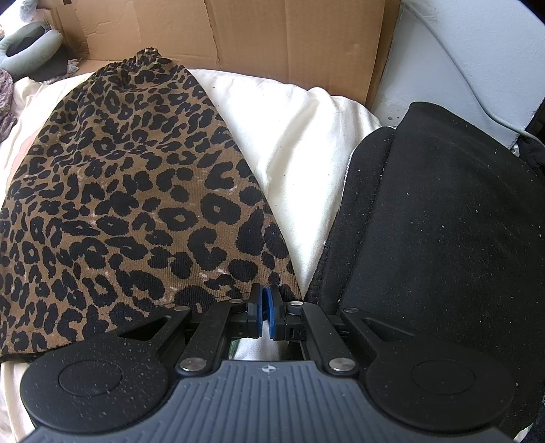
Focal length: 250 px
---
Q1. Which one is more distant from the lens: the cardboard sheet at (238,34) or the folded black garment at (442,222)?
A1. The cardboard sheet

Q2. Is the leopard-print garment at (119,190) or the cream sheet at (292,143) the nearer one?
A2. The leopard-print garment

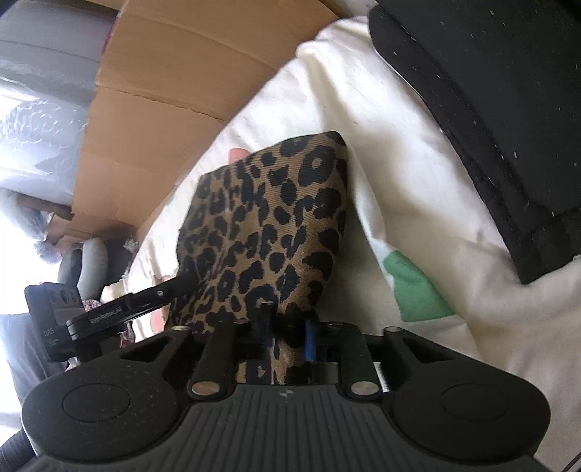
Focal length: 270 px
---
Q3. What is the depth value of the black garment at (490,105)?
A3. Around 0.086 metres

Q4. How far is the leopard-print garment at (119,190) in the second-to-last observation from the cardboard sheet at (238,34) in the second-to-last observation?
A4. Around 0.268 metres

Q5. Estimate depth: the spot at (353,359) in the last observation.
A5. Around 0.071 metres

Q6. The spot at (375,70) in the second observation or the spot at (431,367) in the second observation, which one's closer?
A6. The spot at (431,367) in the second observation

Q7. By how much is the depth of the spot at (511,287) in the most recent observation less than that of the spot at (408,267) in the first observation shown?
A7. 0.055 metres

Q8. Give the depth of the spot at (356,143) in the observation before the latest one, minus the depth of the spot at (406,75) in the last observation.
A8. 0.098 metres

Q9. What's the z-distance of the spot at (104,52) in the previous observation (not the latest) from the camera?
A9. Around 0.395 metres

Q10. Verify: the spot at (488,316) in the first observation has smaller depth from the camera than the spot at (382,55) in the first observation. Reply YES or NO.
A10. YES

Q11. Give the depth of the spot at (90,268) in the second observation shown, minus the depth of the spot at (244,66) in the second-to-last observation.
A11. 0.266 metres

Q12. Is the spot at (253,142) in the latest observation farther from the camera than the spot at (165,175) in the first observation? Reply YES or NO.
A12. YES

